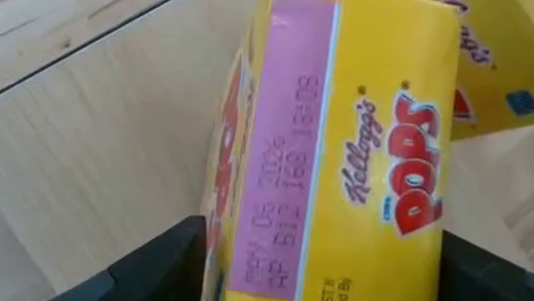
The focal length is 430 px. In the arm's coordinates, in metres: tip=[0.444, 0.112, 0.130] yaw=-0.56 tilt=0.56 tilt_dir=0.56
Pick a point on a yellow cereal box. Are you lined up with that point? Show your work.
Yellow cereal box: pixel (323, 192)
Going straight down, the gripper lands at: (308, 237)
Error right in the picture ≈ -0.008 m, ignoring height (the point only appears right of the landing spot because of the viewpoint)
Error up in the picture ≈ 0.009 m
Picture right, in the arm's axes = (cos(yaw), sin(yaw)) = (cos(-0.56), sin(-0.56)) = (0.847, -0.531)
Picture up, in the arm's axes = (-sin(yaw), cos(yaw)) = (0.531, 0.847)
Move = error right × picture right + error up × picture up = -0.008 × (0.847, -0.531) + 0.009 × (0.531, 0.847) = (-0.002, 0.012) m
Goal = tip + move = (0.444, 0.112) + (-0.002, 0.012) = (0.442, 0.124) m
Distance to move = √((-0.002)² + 0.012²) = 0.012 m
Lined up (within 0.02 m)? 0.012 < 0.02, so yes
